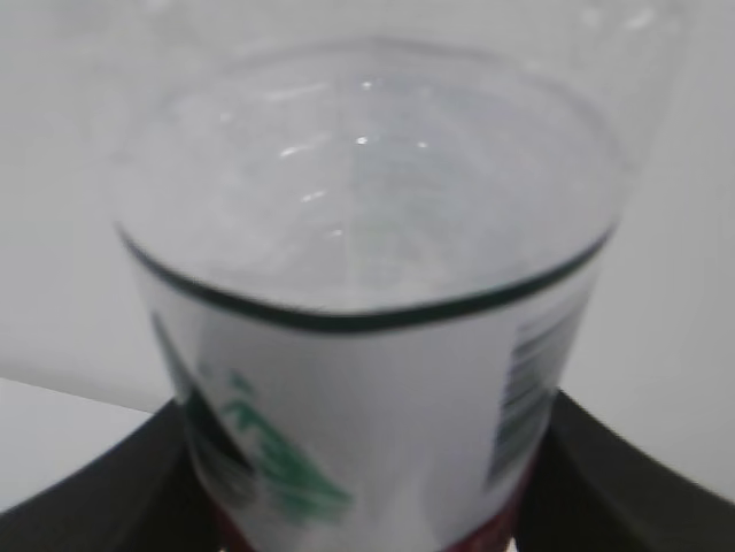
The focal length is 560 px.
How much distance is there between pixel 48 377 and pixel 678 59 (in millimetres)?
496

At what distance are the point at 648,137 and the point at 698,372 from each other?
0.170m

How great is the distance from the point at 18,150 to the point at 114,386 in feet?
0.629

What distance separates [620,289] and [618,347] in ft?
0.146

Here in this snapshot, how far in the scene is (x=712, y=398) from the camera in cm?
39.5

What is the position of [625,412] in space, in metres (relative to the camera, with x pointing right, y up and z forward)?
(0.183, -0.113, 0.407)

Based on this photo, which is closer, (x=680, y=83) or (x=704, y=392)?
(x=680, y=83)

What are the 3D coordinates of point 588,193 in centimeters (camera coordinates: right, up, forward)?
(13.4, 3.7, 34.8)

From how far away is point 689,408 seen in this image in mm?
400

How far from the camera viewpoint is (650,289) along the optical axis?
1.213 ft

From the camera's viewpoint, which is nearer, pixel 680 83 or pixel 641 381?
pixel 680 83

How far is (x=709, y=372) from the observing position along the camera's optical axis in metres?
0.387

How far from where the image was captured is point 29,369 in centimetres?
45.5

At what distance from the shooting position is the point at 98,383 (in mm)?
452

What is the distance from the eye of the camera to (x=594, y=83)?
1.105ft

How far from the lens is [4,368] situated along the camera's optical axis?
0.457m
